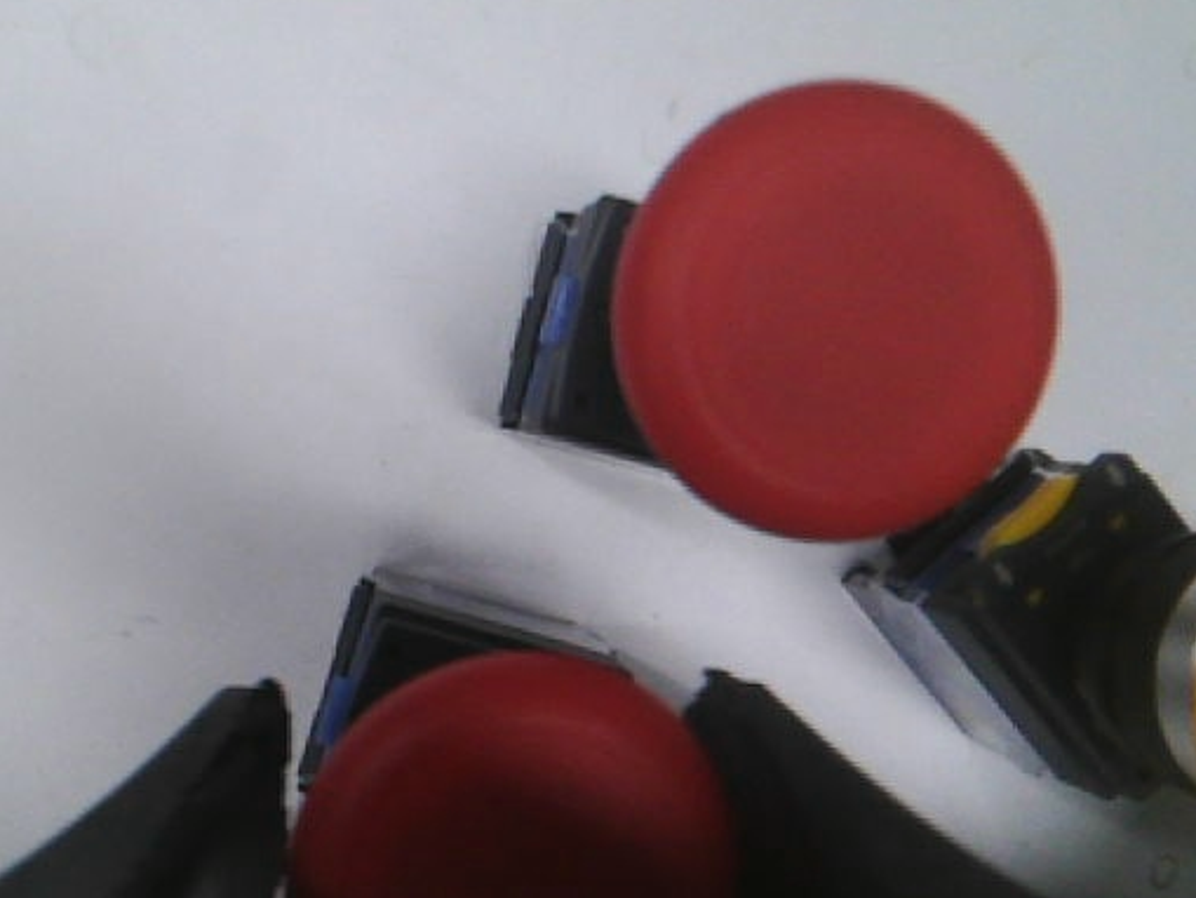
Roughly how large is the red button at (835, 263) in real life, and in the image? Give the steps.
True span ≈ 3.8 cm
Edges: (835, 83), (835, 537)
Span in the image = 537 - 83 = 454 px
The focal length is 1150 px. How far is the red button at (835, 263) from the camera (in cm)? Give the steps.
Distance from the camera = focal length × true span / span in the image = 1150 × 3.8 / 454 = 9.6 cm
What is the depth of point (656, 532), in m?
0.174
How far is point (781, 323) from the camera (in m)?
0.096
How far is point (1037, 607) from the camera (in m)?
0.141
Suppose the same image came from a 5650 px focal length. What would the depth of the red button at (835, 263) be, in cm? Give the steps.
Distance from the camera = focal length × true span / span in the image = 5650 × 3.8 / 454 = 47.3 cm
